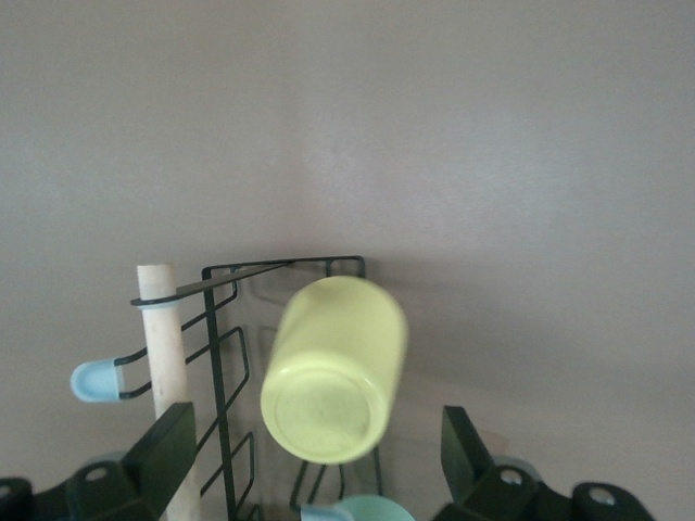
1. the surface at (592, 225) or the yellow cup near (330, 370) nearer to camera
the yellow cup near (330, 370)
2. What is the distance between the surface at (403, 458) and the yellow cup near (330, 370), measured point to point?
193 mm
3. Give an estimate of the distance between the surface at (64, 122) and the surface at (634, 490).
538 mm
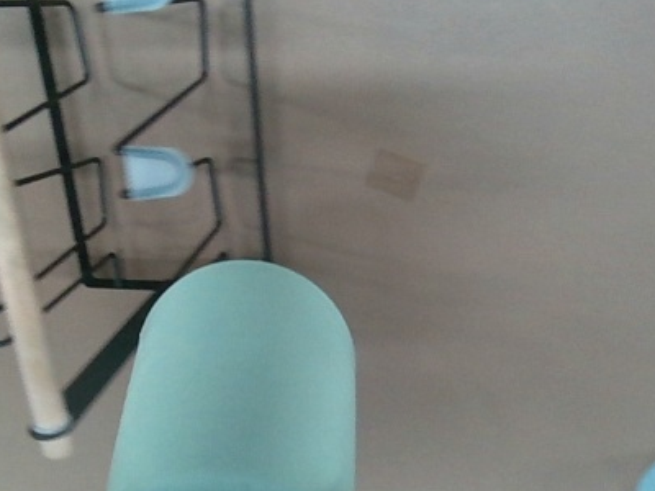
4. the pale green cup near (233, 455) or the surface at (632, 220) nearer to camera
the pale green cup near (233, 455)
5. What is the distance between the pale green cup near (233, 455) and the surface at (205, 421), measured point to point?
12 mm
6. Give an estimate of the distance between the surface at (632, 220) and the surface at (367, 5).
191 mm
